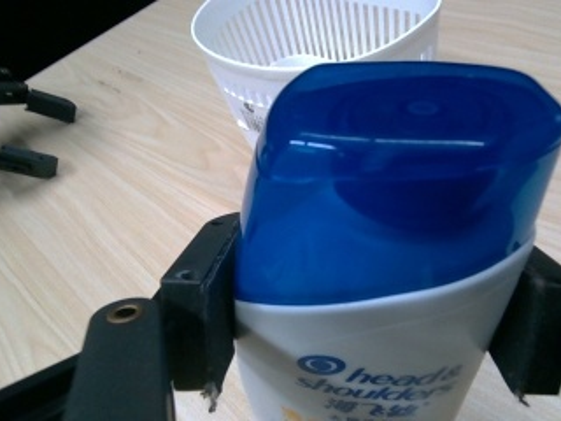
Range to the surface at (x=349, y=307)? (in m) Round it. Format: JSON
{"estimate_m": 0.06}
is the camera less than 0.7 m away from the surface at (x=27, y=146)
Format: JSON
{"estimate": true}
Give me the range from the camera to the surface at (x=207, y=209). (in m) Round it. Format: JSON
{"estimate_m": 0.29}
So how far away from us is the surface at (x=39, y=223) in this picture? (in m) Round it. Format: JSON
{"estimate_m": 0.33}
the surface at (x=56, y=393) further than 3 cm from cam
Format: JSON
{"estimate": true}
